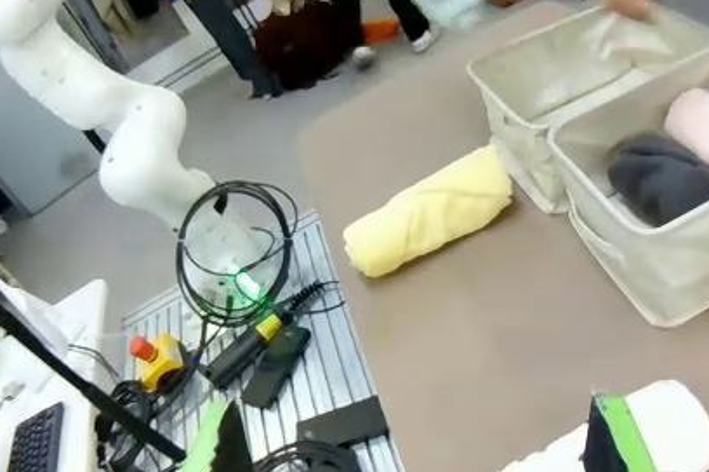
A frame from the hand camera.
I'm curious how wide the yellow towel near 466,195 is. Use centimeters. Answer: roughly 8.3 cm
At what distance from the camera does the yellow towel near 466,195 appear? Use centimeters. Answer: roughly 77.5 cm
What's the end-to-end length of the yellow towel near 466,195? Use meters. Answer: roughly 0.220 m
